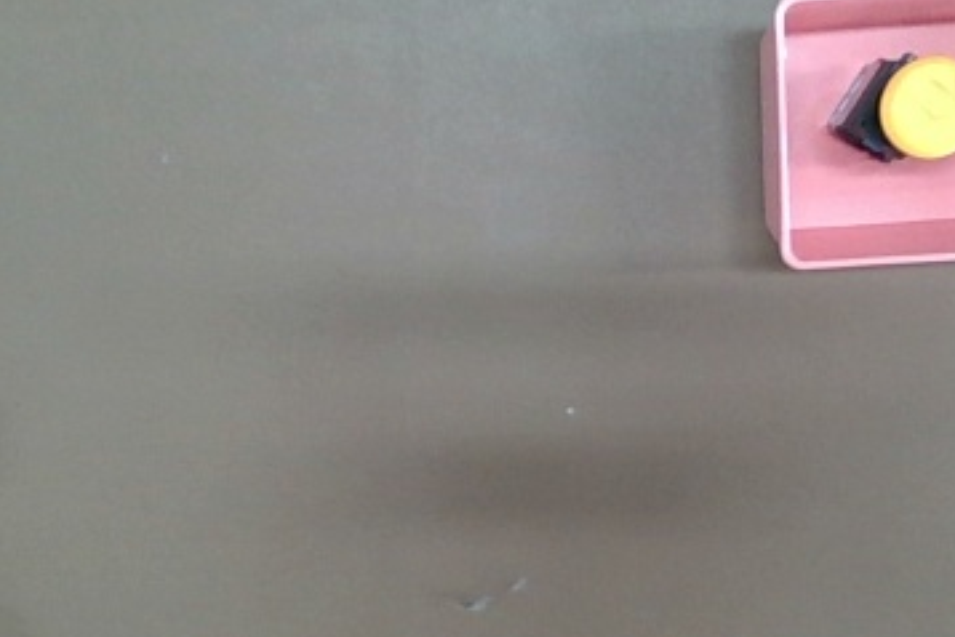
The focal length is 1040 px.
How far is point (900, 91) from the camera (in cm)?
39.9
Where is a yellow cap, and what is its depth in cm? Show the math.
Pixel: (929, 102)
Edges: (932, 57), (932, 158)
Size in the image = 158 − 57 = 101 px
Physical size ≈ 3.9 cm
Distance = focal length × physical size ÷ size in the image = 1040 × 3.9 ÷ 101 = 40.2 cm
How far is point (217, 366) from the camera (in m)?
0.512
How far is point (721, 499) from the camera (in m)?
0.517
